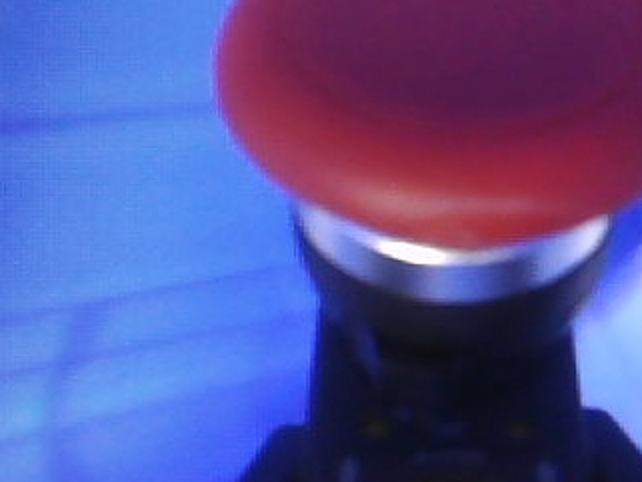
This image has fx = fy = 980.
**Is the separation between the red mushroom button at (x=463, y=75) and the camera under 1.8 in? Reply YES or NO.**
NO

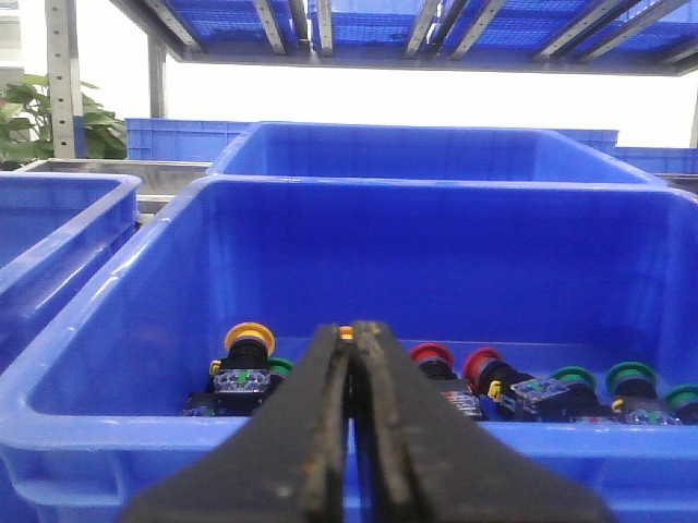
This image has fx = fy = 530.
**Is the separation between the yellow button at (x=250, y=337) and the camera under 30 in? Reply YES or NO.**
YES

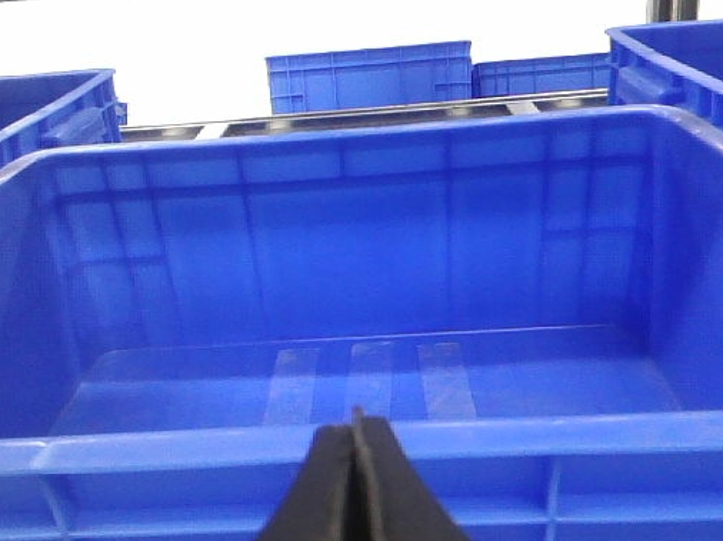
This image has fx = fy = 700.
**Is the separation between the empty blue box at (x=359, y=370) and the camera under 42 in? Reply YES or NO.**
YES

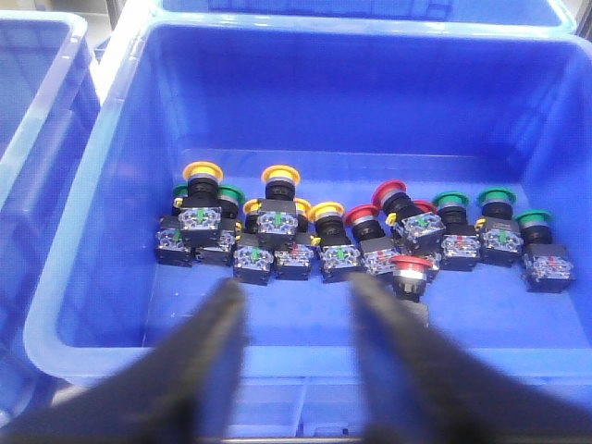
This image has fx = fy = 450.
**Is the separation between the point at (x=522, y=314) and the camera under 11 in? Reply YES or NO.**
NO

